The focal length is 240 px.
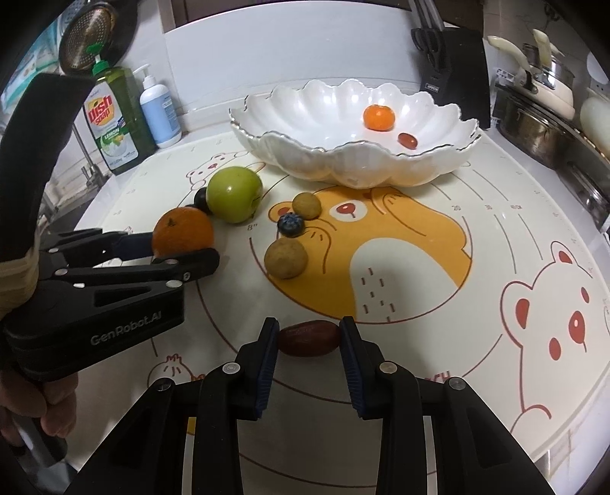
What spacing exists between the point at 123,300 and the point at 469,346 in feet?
0.60

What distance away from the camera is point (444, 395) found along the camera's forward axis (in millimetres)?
61

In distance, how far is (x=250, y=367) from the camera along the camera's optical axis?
77 mm

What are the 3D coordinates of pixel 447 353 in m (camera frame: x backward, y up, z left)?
(-0.118, -0.056, -0.084)

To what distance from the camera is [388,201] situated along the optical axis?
0.667 ft

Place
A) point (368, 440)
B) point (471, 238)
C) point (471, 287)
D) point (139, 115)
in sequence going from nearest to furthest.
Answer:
point (368, 440) → point (471, 287) → point (471, 238) → point (139, 115)

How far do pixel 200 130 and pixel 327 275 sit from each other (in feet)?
1.44

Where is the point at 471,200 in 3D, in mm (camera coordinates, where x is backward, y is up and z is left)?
(-202, 65, -174)

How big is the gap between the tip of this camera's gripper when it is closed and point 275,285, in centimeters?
4.2

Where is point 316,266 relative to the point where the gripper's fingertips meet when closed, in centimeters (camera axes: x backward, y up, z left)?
(-3.5, 3.3, -0.5)

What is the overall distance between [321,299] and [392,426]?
0.10 m

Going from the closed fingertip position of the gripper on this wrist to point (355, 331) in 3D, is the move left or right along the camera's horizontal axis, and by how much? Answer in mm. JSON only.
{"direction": "right", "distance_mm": 20}

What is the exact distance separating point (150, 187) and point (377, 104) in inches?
13.62

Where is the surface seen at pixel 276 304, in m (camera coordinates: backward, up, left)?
(-0.149, -0.028, 0.020)

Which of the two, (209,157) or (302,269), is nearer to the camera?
(302,269)

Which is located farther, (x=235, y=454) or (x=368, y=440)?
(x=368, y=440)

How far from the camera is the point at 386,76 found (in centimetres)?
36.7

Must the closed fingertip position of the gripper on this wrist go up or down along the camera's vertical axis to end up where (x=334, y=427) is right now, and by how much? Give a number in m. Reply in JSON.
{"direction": "down", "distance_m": 0.050}

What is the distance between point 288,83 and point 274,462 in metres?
0.54

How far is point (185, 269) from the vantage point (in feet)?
0.38

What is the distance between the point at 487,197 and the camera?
0.21m

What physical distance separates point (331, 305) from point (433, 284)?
0.07 metres

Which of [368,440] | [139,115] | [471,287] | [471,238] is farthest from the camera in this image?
[139,115]

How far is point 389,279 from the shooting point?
0.15 metres

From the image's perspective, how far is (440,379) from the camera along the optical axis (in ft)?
0.36

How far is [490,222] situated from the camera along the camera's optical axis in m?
0.18

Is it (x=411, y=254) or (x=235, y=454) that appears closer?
(x=235, y=454)
